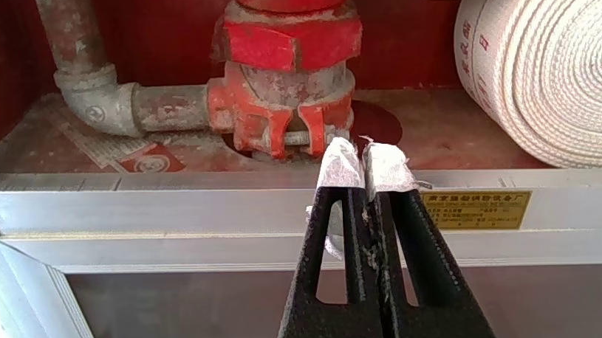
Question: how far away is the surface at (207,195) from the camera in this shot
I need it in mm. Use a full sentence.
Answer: The distance between the lens and the surface at (207,195) is 299 mm.

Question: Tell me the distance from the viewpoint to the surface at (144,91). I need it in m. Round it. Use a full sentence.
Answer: Looking through the camera, the surface at (144,91) is about 0.35 m away.

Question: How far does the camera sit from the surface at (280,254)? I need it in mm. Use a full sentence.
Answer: The camera is separated from the surface at (280,254) by 329 mm.

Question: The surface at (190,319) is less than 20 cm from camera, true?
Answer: No.

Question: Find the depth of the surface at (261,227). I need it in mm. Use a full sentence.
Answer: The camera is separated from the surface at (261,227) by 313 mm.

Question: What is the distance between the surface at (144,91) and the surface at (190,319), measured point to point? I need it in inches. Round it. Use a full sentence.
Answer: The 3D distance between the surface at (144,91) and the surface at (190,319) comes to 7 in.

